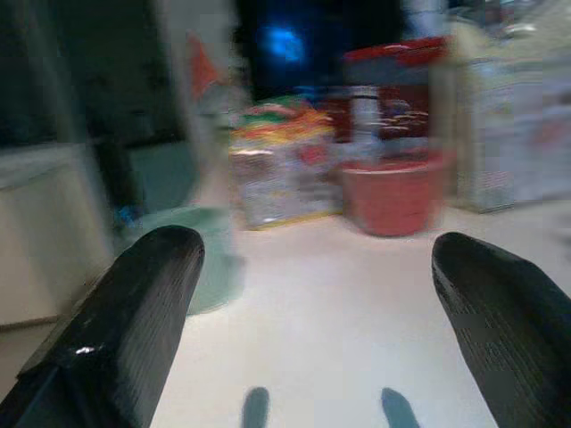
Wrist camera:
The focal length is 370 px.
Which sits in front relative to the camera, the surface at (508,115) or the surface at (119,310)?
surface at (119,310)

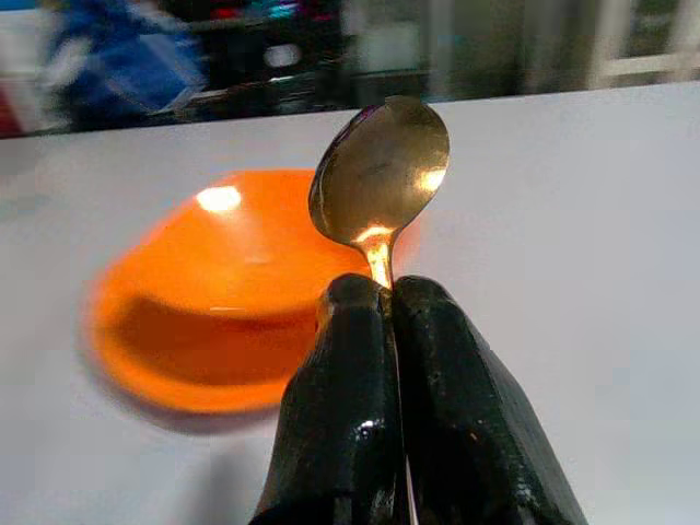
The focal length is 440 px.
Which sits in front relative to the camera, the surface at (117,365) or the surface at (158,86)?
surface at (117,365)

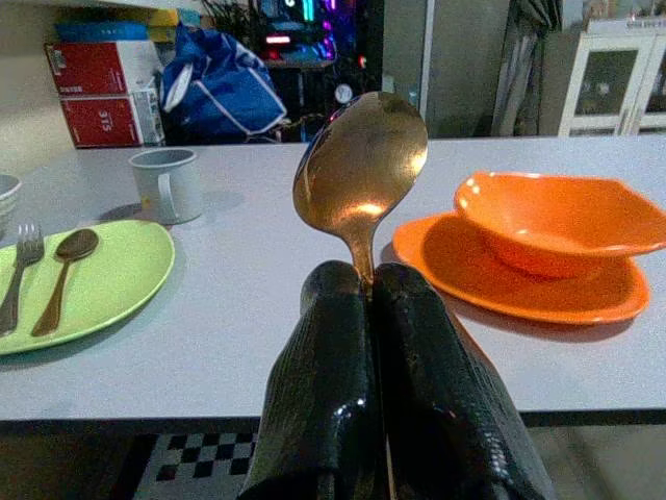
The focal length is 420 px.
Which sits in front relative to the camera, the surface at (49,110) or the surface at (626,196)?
surface at (626,196)

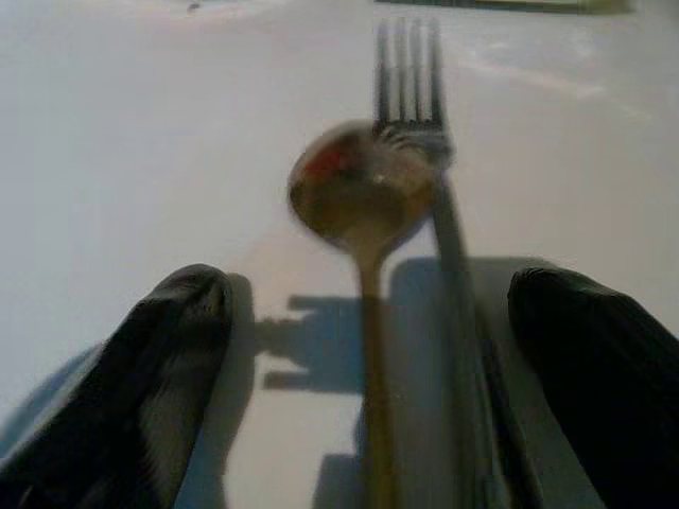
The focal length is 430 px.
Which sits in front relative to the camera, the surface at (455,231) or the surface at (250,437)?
surface at (250,437)

